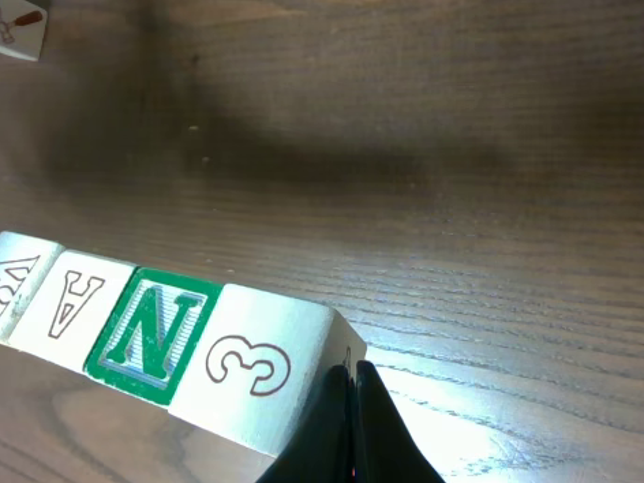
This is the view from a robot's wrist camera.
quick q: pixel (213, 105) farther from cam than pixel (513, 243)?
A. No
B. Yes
B. Yes
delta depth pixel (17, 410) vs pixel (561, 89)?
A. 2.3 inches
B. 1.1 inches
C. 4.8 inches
C. 4.8 inches
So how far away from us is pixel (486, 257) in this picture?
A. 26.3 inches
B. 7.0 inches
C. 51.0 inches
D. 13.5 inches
B. 7.0 inches
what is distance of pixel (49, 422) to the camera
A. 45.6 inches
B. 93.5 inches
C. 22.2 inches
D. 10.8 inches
D. 10.8 inches
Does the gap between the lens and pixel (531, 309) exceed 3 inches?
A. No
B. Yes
B. Yes
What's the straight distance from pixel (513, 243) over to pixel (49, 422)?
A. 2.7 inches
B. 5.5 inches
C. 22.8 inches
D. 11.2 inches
D. 11.2 inches
